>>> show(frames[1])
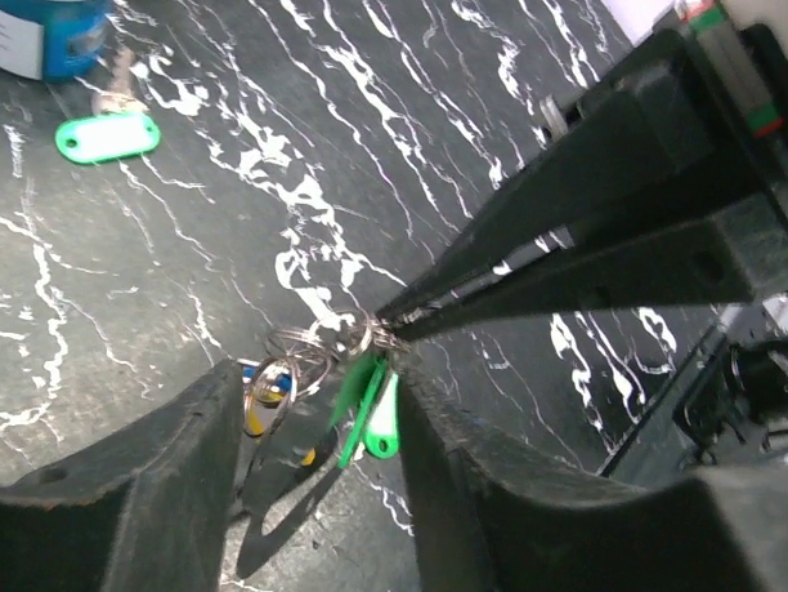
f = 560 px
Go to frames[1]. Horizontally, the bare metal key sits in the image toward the left.
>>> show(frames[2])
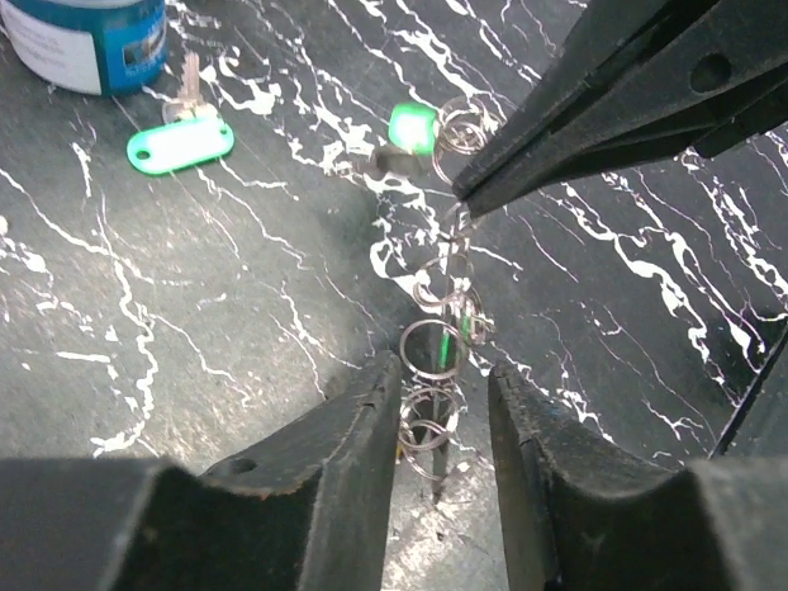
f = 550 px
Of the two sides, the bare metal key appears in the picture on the left.
